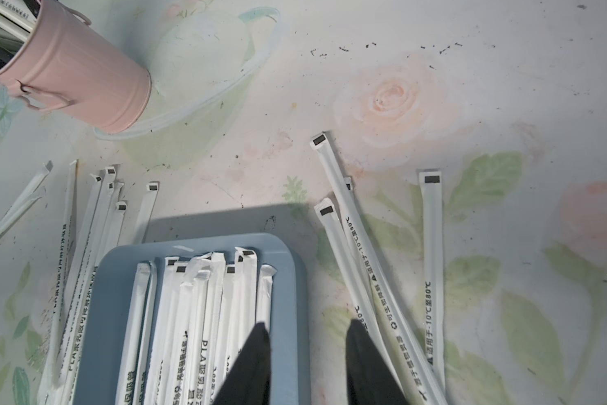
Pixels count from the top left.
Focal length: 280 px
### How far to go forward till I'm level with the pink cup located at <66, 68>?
About 220 millimetres.

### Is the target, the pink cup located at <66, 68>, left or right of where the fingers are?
Left.

